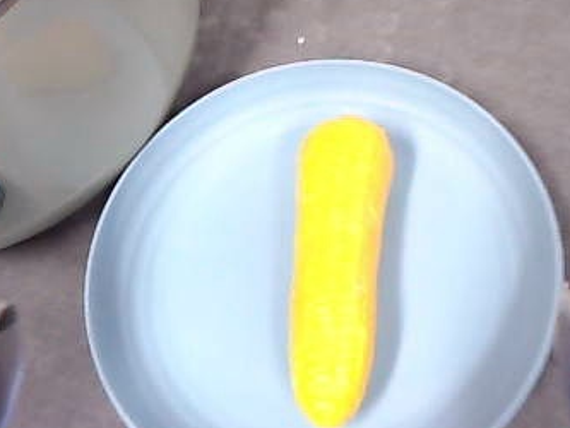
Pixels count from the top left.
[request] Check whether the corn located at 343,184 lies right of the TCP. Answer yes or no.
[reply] Yes.
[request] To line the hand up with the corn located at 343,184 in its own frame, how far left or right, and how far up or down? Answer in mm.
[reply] Aligning the claw with the corn located at 343,184 in the end effector's frame takes 21 millimetres to the right and 45 millimetres down.
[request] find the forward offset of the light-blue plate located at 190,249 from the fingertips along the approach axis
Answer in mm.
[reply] 206 millimetres from the fingertips.
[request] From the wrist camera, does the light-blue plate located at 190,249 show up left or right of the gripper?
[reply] Pretty sure it's left.
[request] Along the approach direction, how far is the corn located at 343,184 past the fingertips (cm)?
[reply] It's 18.0 centimetres.
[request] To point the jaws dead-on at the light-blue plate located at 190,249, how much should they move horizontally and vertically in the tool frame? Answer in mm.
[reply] It's 47 millimetres to the left and 88 millimetres down.
